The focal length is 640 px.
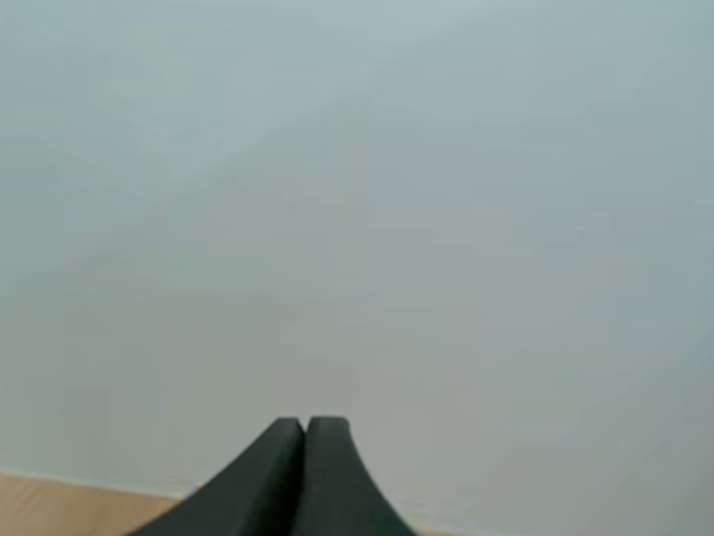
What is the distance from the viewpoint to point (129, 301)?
0.412m

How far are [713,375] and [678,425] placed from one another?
0.134 ft

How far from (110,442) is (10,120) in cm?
21.7

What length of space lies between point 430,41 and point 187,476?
32.5 centimetres

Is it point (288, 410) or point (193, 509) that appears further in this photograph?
point (288, 410)

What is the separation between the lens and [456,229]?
393 millimetres

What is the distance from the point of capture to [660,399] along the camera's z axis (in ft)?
1.349

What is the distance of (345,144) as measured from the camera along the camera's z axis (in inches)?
15.12

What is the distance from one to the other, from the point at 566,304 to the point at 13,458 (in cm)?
38.6

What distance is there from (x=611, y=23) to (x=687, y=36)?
1.78 inches

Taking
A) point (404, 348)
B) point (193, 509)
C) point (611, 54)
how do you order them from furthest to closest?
1. point (404, 348)
2. point (611, 54)
3. point (193, 509)

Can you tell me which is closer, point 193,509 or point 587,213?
point 193,509

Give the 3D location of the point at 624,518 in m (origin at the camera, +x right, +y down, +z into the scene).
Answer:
(0.187, 0.175, 0.431)

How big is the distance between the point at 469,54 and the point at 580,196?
109 millimetres

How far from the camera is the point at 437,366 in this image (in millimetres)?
412

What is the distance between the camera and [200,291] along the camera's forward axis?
0.408 metres

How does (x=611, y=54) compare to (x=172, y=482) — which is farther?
(x=172, y=482)

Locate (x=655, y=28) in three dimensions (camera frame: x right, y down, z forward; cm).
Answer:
(17.4, -14.0, 36.1)

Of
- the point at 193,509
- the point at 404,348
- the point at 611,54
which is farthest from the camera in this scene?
the point at 404,348

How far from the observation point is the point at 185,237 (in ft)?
1.316

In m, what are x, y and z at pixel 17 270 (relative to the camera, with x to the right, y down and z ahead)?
(-0.217, 0.002, 0.411)

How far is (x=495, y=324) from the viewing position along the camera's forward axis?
15.92 inches

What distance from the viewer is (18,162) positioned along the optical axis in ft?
1.296
